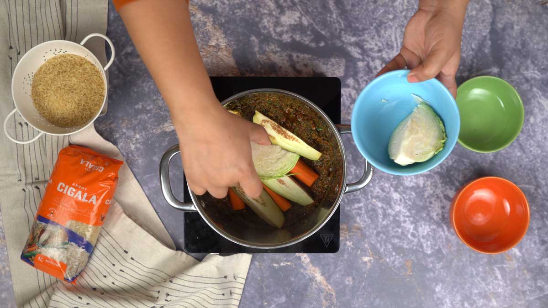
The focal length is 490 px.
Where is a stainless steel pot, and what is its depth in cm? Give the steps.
Pixel: (262, 228)
Endpoints: (171, 206), (370, 164)
Apparent span = sqrt((370 - 171)**2 + (206 - 164)**2) = 203 px
True span ~ 31.1 cm
Depth = focal length * true span / apparent span = 490 * 31.1 / 203 = 75.1 cm
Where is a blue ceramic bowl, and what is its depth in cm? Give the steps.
Pixel: (392, 111)
Endpoints: (351, 132), (455, 102)
Apparent span = sqrt((455 - 351)**2 + (132 - 102)**2) = 108 px
True span ~ 15.4 cm
Depth = focal length * true span / apparent span = 490 * 15.4 / 108 = 69.9 cm
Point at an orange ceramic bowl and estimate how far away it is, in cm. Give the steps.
Pixel: (490, 215)
Endpoints: (451, 207), (528, 222)
Apparent span = sqrt((528 - 451)**2 + (222 - 207)**2) = 78 px
True span ~ 13.9 cm
Depth = focal length * true span / apparent span = 490 * 13.9 / 78 = 87.3 cm
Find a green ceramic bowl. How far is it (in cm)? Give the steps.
Pixel: (488, 114)
Endpoints: (487, 76), (490, 152)
Apparent span = sqrt((490 - 487)**2 + (152 - 76)**2) = 76 px
True span ~ 13.5 cm
Depth = focal length * true span / apparent span = 490 * 13.5 / 76 = 87.0 cm
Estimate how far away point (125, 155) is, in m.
0.887
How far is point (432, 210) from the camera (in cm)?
89.3
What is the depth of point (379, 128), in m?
0.724
